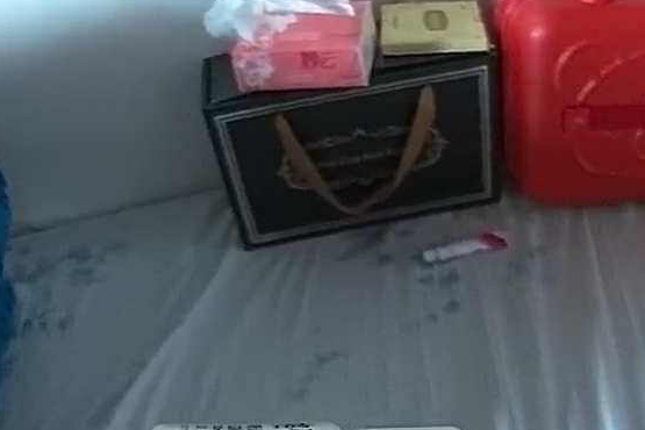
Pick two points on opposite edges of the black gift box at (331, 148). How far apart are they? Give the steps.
Physical size ≈ 28.1 cm
Edges: (215, 152), (499, 144)
Size in pixels = √((499 - 215)² + (152 - 144)²) = 284 px
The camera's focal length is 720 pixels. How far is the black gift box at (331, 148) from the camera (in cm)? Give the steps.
Distance = focal length × physical size / size in pixels = 720 × 28.1 / 284 = 71.2 cm
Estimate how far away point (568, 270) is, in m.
0.659
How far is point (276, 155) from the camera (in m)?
0.679
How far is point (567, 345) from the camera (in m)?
0.597
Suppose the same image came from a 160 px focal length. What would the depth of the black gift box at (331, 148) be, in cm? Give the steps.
Distance = focal length × physical size / size in pixels = 160 × 28.1 / 284 = 15.8 cm
